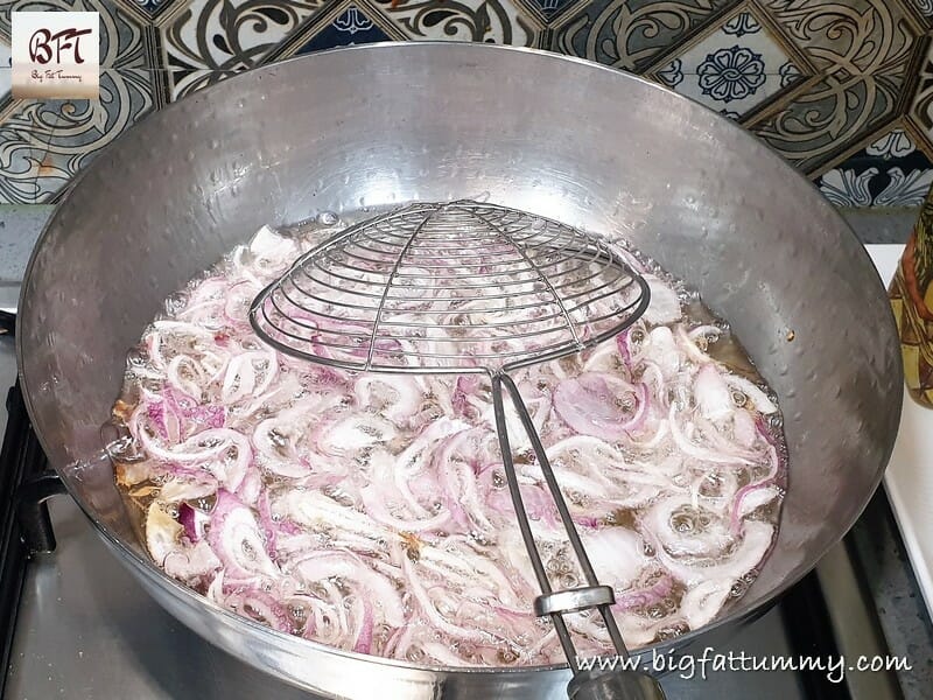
est. length of the wok rim at <400, 663> (inches):
13.0
the wok rim at <400, 663> depth estimate (inches):
18.7
